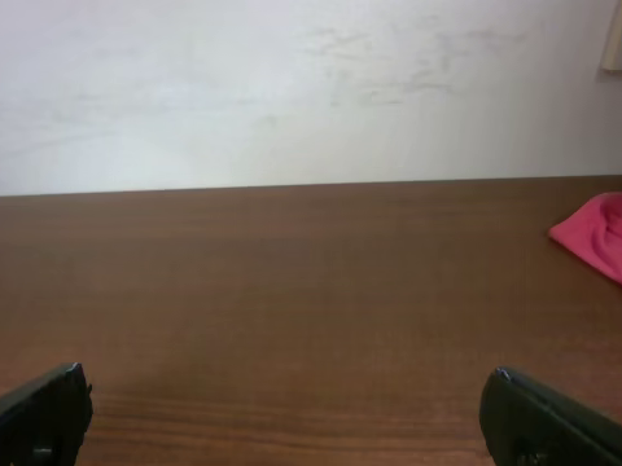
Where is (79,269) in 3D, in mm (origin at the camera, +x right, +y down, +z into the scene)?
(-258, 41, 451)

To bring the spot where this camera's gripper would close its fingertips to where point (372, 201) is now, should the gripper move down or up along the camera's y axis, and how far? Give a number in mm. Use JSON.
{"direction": "up", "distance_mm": 76}

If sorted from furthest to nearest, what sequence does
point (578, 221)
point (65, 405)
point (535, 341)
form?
1. point (578, 221)
2. point (535, 341)
3. point (65, 405)

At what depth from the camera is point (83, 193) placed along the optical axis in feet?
2.103

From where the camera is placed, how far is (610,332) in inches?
13.48

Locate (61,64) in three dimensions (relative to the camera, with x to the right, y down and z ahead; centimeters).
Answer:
(-34.2, -23.2, 55.0)

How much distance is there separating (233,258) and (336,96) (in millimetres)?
264

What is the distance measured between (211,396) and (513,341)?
23.5 cm

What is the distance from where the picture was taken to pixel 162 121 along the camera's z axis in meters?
0.587

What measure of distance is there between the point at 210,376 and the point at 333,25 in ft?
1.423

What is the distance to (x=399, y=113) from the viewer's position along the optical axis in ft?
1.882

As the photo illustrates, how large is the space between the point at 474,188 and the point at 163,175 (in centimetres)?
45.0

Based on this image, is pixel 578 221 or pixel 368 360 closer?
pixel 368 360

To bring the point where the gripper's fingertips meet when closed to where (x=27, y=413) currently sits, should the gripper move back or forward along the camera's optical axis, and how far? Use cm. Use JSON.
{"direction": "back", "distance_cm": 2.5}

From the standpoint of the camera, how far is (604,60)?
53.3 cm

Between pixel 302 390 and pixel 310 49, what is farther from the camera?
pixel 310 49

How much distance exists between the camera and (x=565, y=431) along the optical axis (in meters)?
0.071

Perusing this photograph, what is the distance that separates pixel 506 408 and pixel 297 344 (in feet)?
0.866

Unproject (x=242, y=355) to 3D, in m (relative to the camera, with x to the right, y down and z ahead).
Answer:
(-0.055, 0.098, 0.333)

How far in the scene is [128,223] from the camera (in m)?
0.544

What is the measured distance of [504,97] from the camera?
0.560 meters

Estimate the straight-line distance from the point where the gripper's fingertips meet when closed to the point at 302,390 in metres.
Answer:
0.222

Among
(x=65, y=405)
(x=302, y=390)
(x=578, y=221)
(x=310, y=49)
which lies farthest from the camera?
(x=310, y=49)

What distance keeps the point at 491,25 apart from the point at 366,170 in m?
0.234

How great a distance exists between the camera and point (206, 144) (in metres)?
0.603

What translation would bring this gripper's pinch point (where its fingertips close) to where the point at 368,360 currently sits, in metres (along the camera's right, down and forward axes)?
(0.049, 0.063, 0.229)
